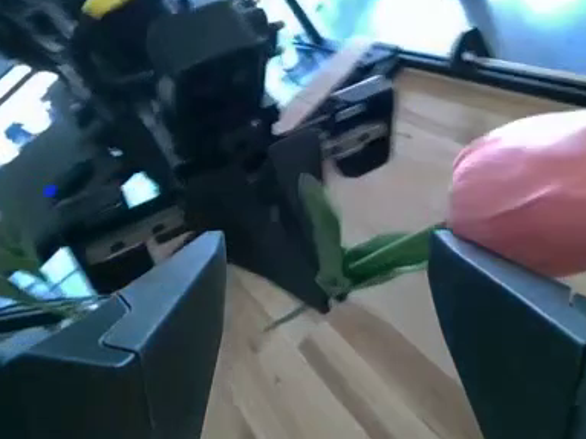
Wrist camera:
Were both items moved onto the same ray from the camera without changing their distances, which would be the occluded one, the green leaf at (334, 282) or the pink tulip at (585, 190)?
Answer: The green leaf.
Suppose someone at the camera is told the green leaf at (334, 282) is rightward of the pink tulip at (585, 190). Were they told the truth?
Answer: No.
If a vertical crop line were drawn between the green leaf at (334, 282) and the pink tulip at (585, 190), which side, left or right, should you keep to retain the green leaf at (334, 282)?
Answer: Left.
